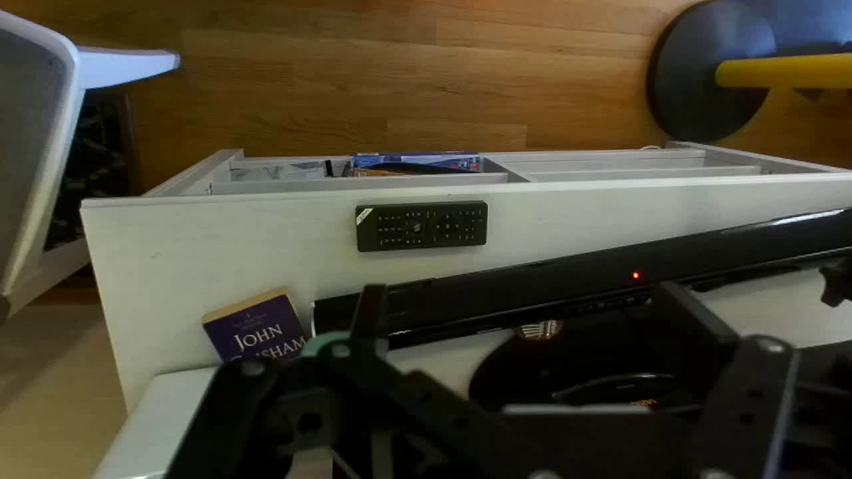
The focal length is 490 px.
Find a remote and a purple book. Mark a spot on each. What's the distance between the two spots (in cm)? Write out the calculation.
Remote: pixel (421, 227), depth ≈ 58.4 cm
Purple book: pixel (256, 329), depth ≈ 58.5 cm
Difference across the image ≈ 23.2 cm
Depth difference = 58.5 − 58.4 = 0.1 cm
Straight-line distance = √(difference across the image² + depth difference²) = √(23.2² + 0.1²) = 23.2 cm
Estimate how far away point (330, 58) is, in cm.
110.6
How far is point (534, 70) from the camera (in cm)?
120.3
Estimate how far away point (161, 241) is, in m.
0.560
